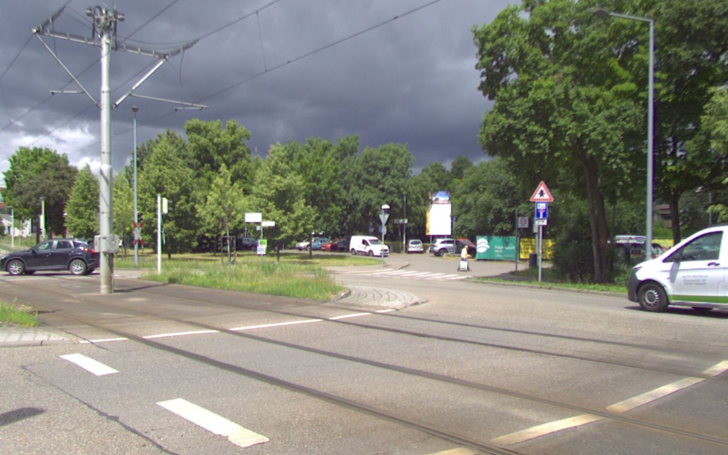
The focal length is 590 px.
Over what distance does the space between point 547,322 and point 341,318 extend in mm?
3500

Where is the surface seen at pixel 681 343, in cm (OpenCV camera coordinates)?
(417, 150, 837)

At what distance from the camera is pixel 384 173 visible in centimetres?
6150

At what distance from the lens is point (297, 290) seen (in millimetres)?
15668

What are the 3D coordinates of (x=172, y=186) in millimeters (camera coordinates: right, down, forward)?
(-14537, -3019, 43890)

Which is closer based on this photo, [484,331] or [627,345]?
[627,345]

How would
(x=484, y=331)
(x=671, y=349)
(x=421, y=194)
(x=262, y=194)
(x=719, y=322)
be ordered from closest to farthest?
(x=671, y=349) < (x=484, y=331) < (x=719, y=322) < (x=262, y=194) < (x=421, y=194)

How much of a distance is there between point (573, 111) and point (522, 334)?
18049 millimetres

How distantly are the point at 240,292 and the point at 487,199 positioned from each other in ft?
113

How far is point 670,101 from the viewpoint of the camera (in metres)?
24.6

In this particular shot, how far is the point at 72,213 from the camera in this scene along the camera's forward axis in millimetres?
57368

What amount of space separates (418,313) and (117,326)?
5.68 metres

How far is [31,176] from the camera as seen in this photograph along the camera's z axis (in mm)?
65272

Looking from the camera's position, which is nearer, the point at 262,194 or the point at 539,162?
the point at 539,162

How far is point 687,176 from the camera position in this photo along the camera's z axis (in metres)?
24.6

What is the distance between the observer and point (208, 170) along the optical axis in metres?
56.5

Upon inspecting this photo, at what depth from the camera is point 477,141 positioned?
2654 centimetres

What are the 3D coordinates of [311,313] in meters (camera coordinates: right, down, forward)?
(-1.02, 1.63, 11.42)

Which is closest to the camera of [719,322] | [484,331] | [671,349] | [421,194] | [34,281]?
[671,349]

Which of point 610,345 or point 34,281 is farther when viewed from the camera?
point 34,281

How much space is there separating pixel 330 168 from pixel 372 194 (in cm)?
1110

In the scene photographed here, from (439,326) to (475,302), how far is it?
15.7 ft

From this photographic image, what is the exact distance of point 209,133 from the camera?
6122cm
